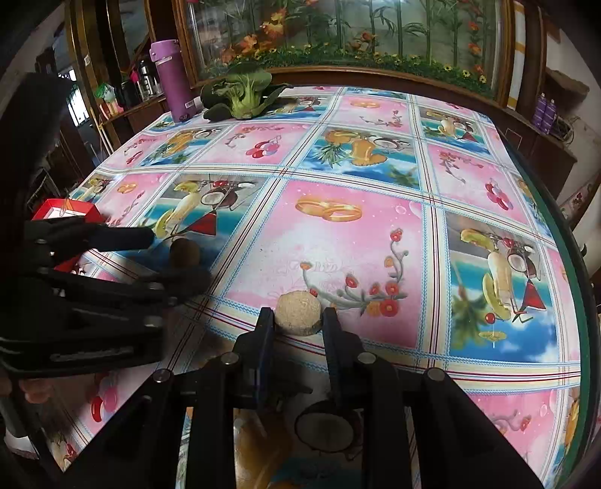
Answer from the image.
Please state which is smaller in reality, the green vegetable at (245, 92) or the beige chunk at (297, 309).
beige chunk
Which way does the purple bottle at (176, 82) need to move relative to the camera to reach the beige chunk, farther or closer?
closer
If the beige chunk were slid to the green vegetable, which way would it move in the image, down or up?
up
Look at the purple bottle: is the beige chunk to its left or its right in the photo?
right
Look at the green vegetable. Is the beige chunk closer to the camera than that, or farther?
closer
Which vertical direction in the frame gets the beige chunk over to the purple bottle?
up
